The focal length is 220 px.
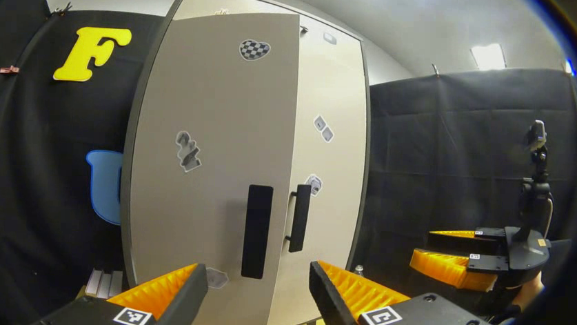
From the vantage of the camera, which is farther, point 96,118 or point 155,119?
point 96,118

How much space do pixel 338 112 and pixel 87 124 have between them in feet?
2.774

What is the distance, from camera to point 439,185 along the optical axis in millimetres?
1015

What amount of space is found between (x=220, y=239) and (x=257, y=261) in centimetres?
6.8

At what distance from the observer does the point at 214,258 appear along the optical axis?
0.297 m

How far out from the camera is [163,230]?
0.296 meters

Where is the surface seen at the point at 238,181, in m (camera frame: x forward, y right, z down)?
(0.300, -0.069, 0.031)

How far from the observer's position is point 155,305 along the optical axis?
7.3cm

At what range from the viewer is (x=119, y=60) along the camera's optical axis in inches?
23.53

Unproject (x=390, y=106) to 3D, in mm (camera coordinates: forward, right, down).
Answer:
(1288, 673, -406)

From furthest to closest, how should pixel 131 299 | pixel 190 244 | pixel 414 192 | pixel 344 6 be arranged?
pixel 344 6
pixel 414 192
pixel 190 244
pixel 131 299

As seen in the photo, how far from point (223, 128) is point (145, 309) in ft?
0.901

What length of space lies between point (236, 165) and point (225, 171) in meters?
0.019

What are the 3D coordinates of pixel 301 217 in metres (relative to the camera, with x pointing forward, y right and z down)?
(0.341, 0.022, 0.098)

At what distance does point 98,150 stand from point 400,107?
158.0 centimetres

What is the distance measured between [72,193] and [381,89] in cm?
179.4

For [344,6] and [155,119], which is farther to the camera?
[344,6]

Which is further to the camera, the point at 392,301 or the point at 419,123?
the point at 419,123

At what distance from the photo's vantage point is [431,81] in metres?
1.065

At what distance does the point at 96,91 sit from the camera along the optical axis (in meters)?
0.551

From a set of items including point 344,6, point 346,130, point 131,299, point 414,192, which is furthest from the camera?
point 344,6

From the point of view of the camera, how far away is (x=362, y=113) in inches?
22.82

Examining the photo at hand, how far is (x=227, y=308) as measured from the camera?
0.293 m
